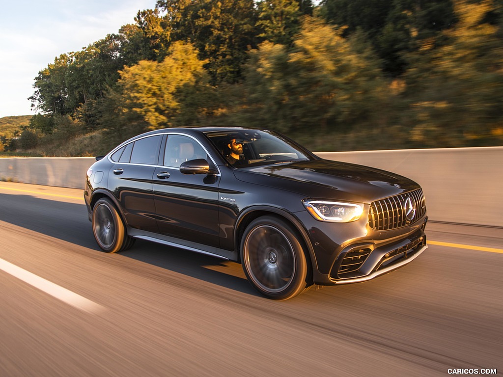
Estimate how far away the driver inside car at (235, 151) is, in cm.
486.3
